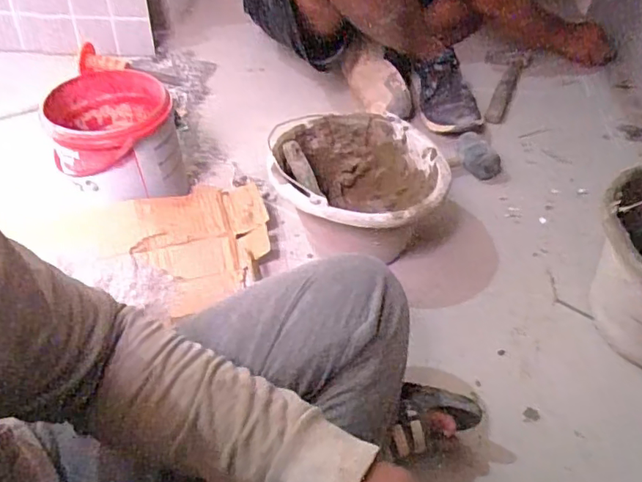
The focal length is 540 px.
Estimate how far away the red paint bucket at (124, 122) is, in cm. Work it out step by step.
Edges: (91, 44), (92, 194)
True size ≈ 23.2 cm
Size in the image = sqrt((92 - 91)^2 + (194 - 44)^2) = 150 px
Distance from the camera = focal length * true size / size in the image = 540 * 23.2 / 150 = 83.5 cm
